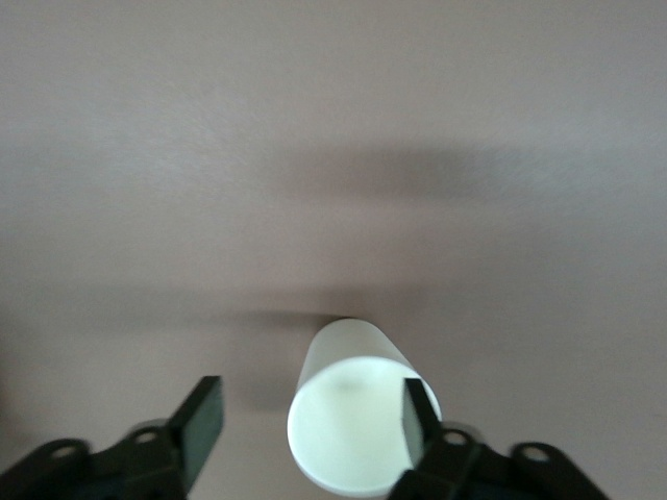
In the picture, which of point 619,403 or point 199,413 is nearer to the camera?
point 199,413

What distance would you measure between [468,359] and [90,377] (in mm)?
264

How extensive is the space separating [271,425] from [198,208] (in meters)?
0.162

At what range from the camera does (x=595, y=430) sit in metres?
0.310

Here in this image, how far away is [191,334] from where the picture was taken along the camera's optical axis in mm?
272

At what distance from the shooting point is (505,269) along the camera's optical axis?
27.6 cm

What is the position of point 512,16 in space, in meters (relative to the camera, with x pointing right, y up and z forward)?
(0.106, 0.144, 0.241)

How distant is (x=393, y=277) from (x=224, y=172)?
0.128m

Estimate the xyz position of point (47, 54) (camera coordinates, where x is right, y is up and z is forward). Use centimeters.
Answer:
(-16.6, 11.4, 23.0)

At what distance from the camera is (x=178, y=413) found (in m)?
0.129

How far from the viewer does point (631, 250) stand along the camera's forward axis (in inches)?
10.98

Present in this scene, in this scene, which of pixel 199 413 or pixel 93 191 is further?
pixel 93 191

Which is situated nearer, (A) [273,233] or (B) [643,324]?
(A) [273,233]

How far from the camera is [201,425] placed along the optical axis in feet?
0.436

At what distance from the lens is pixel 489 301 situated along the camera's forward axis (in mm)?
280

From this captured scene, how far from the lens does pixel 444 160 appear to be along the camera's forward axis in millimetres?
257

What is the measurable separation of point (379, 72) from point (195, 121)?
115mm

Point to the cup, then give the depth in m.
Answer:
(354,349), 0.210 m
